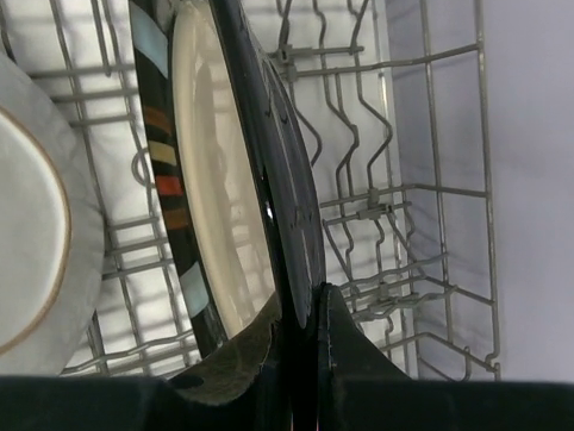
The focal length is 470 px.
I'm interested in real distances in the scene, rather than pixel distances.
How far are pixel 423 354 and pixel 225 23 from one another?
0.394m

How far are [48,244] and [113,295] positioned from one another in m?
0.086

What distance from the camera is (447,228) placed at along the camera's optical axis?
37.9 centimetres

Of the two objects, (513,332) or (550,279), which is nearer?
(550,279)

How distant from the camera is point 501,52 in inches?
12.09

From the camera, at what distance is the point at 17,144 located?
24.9 cm

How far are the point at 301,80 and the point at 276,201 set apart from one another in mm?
275

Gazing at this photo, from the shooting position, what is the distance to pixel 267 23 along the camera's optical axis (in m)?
0.344

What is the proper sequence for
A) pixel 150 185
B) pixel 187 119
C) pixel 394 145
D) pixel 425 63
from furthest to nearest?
1. pixel 394 145
2. pixel 425 63
3. pixel 150 185
4. pixel 187 119

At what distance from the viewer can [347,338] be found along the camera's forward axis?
9.5 cm

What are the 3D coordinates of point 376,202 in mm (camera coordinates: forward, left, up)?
(392, -76, 10)

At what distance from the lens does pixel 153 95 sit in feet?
0.809

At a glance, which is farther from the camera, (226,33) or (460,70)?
(460,70)

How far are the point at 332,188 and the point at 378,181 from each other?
0.141 ft

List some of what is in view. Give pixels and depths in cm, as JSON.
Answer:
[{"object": "dark striped plate", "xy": [216, 168], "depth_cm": 23.3}]

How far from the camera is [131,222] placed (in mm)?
329

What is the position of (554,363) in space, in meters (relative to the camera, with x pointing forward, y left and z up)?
(0.318, -0.194, -0.107)

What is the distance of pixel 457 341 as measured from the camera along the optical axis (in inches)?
15.56
